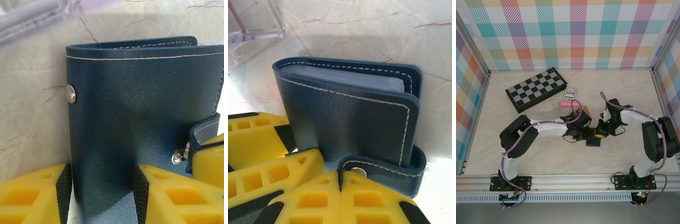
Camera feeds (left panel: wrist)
the card holder at (x=147, y=105) horizontal side vs hand	Right
the card holder at (x=147, y=105) up/down from approach axis (gripper frame)	Up by 1.3 inches
depth of the card holder at (x=147, y=105)	3.2 inches
